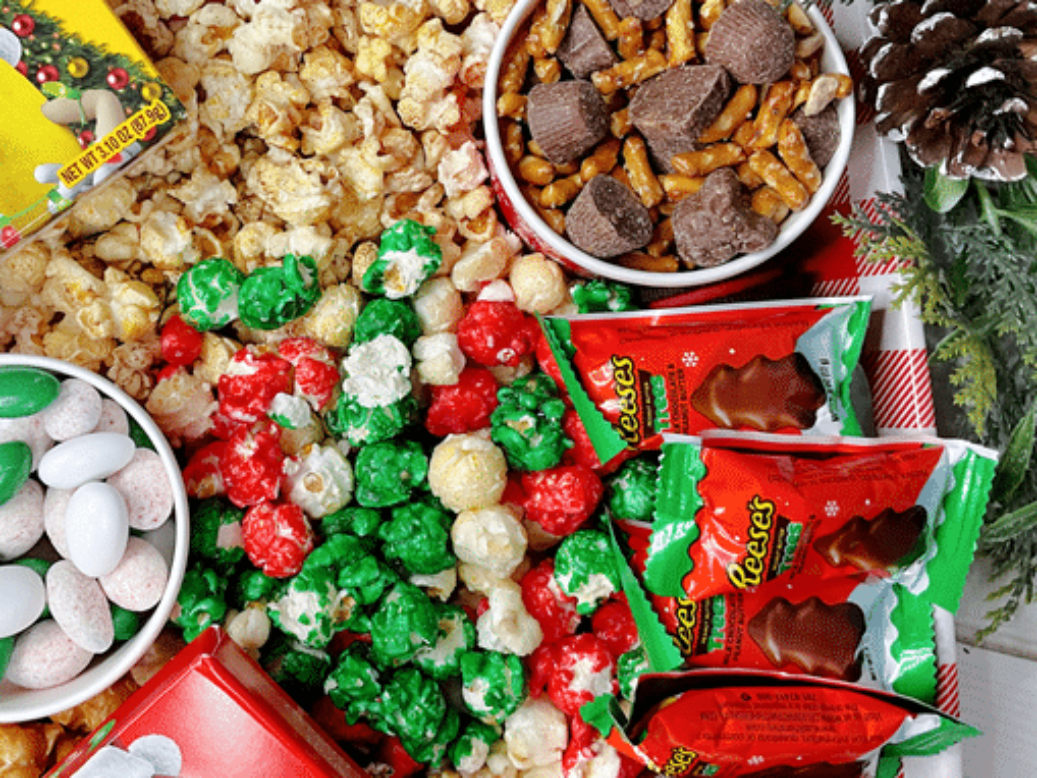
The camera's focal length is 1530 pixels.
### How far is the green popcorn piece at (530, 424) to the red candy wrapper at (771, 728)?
roughly 9.6 cm

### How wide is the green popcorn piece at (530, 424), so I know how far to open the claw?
roughly 2.5 cm

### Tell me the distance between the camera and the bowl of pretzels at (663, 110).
roughly 38.6 cm

